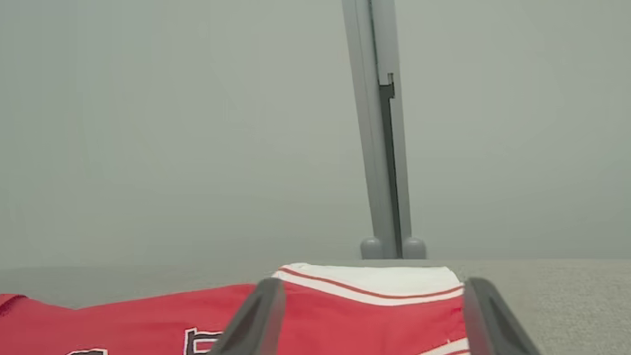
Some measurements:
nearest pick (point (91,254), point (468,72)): point (468,72)
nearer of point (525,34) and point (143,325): point (143,325)
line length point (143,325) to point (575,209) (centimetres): 60.4
